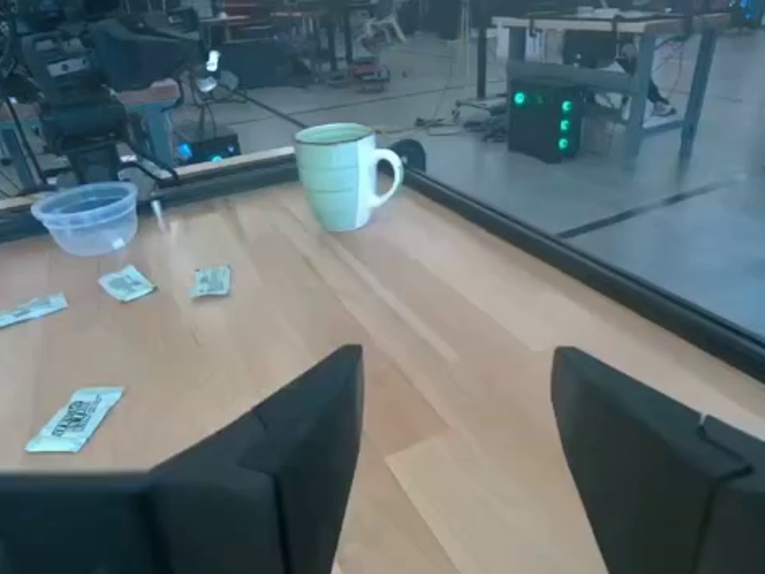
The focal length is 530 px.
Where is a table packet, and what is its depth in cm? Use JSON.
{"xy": [67, 434], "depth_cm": 33.9}
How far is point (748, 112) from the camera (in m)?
3.099
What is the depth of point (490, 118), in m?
3.864
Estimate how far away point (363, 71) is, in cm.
425.8
